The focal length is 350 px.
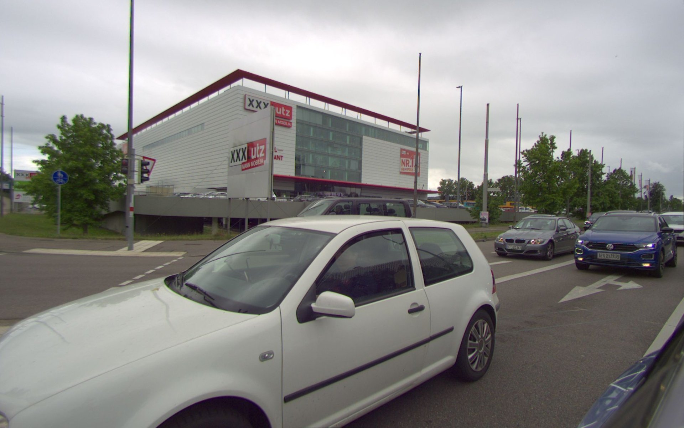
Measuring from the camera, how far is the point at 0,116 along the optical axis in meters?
34.0

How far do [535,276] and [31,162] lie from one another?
2906 centimetres

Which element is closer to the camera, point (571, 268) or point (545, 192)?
point (571, 268)

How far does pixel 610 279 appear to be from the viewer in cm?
839

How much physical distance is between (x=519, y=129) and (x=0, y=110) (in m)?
49.7

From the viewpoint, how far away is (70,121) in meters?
25.4

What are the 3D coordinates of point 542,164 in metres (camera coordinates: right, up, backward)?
(24.11, 5.13, -41.70)

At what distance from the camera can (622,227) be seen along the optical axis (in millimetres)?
10534

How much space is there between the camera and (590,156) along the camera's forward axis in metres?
51.3

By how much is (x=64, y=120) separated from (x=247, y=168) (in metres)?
15.9

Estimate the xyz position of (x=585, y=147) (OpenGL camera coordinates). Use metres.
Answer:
(36.90, 8.90, -52.65)

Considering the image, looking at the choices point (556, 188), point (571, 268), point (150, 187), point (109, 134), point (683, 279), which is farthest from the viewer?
point (150, 187)

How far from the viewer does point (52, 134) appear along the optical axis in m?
25.0

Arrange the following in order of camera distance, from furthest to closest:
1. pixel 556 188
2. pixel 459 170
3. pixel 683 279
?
pixel 556 188 > pixel 459 170 > pixel 683 279

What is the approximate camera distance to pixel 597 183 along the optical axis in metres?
53.3

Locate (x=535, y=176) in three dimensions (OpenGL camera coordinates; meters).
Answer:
(23.62, 3.89, -42.23)

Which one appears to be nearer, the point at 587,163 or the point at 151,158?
the point at 151,158

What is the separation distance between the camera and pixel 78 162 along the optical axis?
24116mm

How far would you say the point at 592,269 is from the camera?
9.39 meters

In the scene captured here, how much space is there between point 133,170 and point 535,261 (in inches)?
542

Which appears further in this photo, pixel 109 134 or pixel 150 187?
pixel 150 187

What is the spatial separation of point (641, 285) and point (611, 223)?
4.88m

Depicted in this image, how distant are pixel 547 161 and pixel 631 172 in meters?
53.1
